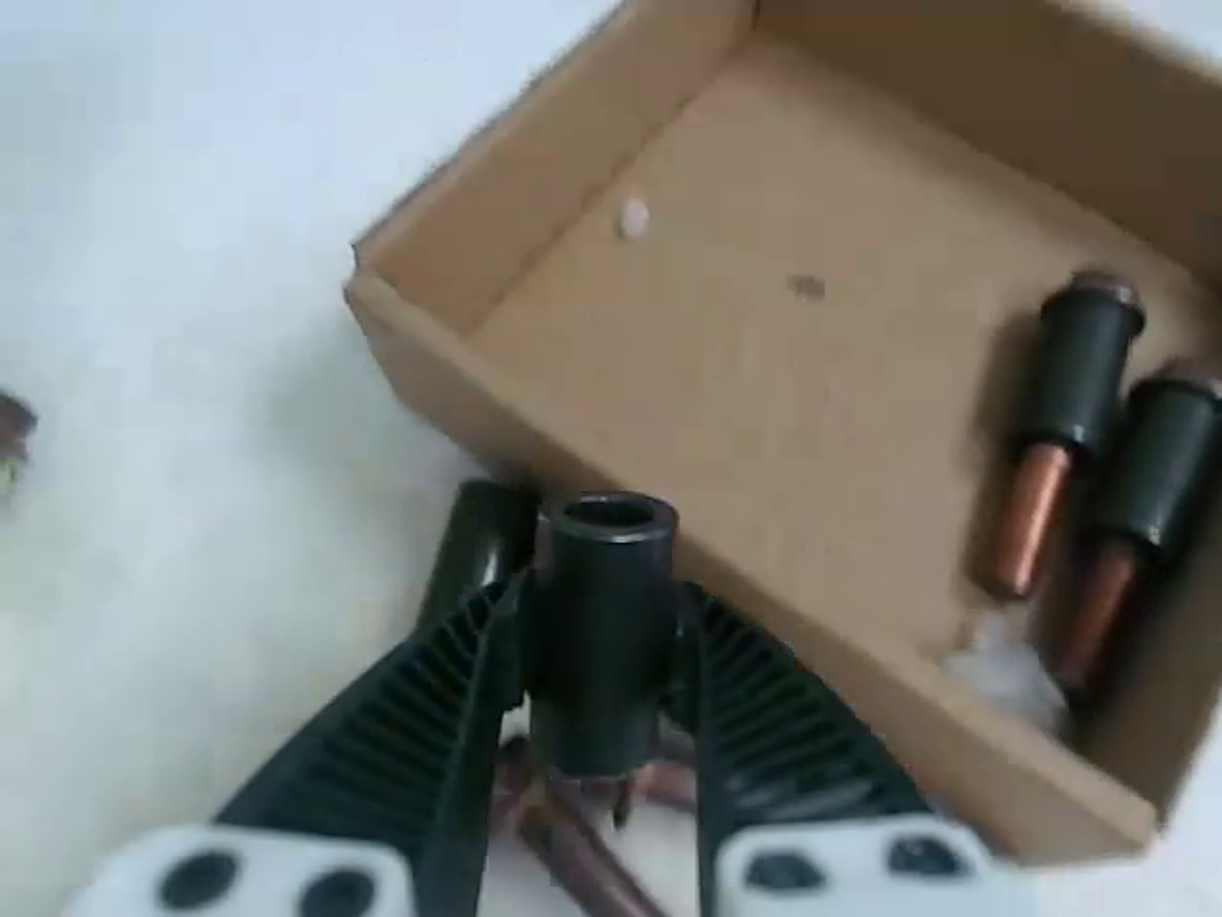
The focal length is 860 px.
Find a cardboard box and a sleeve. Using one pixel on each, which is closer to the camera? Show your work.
Cardboard box: pixel (556, 155), depth ≈ 19.6 cm
Sleeve: pixel (606, 575), depth ≈ 11.2 cm
Depths: 11.2 < 19.6
Answer: sleeve
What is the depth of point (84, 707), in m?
0.167
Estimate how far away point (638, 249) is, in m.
0.214
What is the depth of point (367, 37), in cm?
25.6
